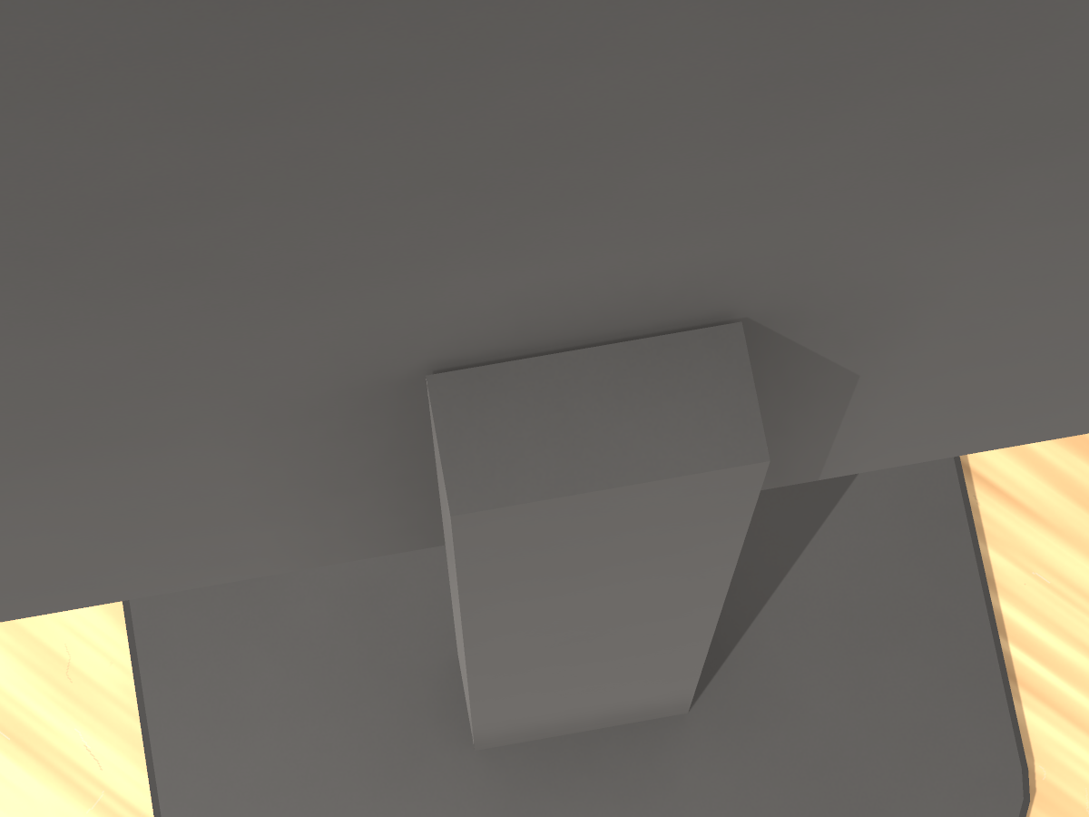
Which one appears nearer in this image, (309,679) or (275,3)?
(275,3)

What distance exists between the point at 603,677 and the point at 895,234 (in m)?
0.230

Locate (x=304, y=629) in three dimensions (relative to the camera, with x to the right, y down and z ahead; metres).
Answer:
(-0.061, 0.056, 0.790)

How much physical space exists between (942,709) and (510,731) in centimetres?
11.2

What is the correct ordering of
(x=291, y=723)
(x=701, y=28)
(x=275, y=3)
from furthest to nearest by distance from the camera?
1. (x=291, y=723)
2. (x=701, y=28)
3. (x=275, y=3)

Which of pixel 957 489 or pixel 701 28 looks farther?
pixel 957 489

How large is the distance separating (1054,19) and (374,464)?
20.8 centimetres

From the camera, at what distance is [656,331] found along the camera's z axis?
533 mm

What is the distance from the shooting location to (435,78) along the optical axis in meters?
0.397

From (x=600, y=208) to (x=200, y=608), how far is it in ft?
1.160

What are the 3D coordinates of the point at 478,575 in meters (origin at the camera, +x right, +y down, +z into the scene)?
(-0.012, 0.031, 0.572)

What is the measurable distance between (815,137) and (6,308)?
0.398ft

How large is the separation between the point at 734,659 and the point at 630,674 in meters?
0.082

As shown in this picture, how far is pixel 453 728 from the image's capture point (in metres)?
0.784

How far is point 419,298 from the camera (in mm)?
489

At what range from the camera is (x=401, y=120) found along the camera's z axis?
410 millimetres

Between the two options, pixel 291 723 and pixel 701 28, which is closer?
pixel 701 28

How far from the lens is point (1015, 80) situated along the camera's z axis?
1.439 feet

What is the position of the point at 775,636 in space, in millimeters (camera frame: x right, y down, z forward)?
(59, 58, 790)

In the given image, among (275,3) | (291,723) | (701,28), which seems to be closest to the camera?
(275,3)

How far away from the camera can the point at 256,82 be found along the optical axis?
387 mm

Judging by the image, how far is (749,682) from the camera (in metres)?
0.787

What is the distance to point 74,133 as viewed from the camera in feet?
1.290
